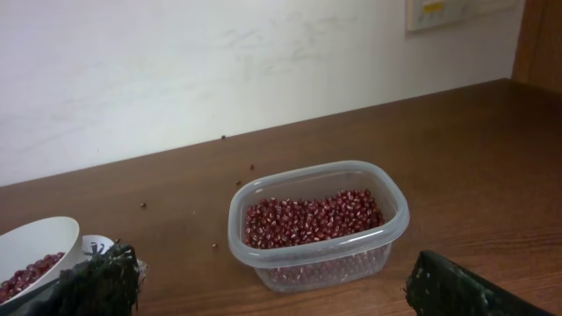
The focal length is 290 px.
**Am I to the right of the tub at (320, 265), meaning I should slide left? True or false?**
False.

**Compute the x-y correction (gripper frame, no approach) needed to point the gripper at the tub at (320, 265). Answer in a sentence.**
In the tool frame, pointing the fingers straight at the tub at (320, 265) calls for a shift of 3.5 cm right and 11.3 cm down.

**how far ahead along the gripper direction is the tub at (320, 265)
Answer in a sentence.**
The forward distance from the fingertips along the gripper's axis to the tub at (320, 265) is 11.0 cm.

